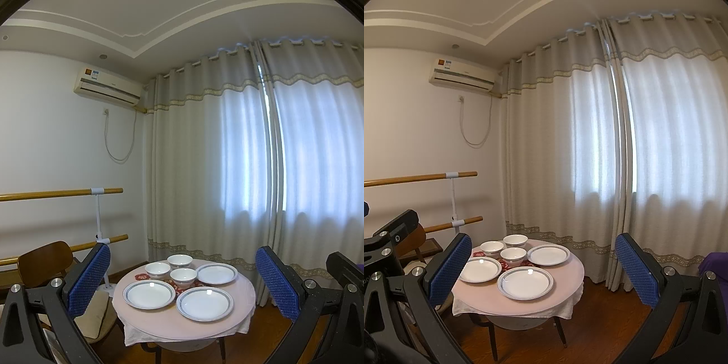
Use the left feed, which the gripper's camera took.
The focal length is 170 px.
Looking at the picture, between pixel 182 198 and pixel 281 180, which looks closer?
pixel 281 180

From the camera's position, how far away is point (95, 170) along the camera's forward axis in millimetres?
1678

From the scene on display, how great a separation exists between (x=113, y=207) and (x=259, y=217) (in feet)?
4.96

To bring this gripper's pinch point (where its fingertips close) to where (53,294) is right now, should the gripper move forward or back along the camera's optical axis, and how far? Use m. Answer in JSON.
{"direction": "back", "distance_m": 0.076}

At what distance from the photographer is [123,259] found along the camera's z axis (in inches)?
74.50

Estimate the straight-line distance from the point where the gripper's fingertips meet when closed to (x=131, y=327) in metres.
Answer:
0.50

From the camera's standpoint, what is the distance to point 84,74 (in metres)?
1.33

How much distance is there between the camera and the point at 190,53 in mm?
1490

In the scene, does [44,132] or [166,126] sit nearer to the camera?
[44,132]

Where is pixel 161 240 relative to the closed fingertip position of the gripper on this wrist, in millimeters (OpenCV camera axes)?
(-237, 635, 1801)

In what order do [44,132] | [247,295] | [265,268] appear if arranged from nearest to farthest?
[265,268], [247,295], [44,132]

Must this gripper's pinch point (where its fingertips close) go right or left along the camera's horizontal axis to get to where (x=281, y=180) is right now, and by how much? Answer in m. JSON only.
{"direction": "right", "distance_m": 0.736}

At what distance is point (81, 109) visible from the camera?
1505 mm

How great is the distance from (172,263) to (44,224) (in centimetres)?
126.2

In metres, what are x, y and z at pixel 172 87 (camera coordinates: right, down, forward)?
(-0.108, -1.105, 1.803)

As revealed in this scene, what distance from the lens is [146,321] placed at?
1.335ft

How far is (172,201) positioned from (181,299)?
52.91 inches

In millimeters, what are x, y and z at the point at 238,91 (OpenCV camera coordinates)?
(515, -837, 1371)

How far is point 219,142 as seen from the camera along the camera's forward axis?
1522mm

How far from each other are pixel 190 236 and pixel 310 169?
1.26m

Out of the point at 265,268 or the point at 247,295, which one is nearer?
the point at 265,268

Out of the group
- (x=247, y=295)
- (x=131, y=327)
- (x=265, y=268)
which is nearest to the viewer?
(x=265, y=268)

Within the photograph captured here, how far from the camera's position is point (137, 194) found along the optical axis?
214.8 cm

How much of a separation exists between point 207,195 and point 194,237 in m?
0.45

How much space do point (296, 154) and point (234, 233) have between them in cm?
83.1

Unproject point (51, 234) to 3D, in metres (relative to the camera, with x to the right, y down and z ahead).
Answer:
(-1.211, 0.464, 1.210)

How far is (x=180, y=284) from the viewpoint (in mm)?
596
